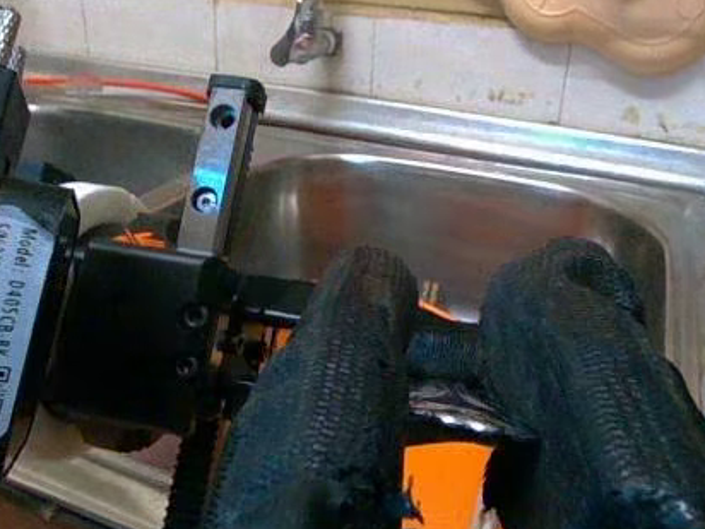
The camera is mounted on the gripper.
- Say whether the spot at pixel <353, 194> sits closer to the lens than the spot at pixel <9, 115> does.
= no
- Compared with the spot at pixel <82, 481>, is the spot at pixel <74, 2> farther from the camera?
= yes
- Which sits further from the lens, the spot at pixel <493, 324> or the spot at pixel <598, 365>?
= spot at pixel <493, 324>
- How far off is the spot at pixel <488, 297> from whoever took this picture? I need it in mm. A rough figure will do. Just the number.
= 91
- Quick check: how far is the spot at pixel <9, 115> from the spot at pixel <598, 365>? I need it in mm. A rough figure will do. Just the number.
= 117
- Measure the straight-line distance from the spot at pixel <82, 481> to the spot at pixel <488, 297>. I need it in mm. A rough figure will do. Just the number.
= 219
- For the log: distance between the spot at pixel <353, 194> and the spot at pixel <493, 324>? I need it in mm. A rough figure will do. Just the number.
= 532
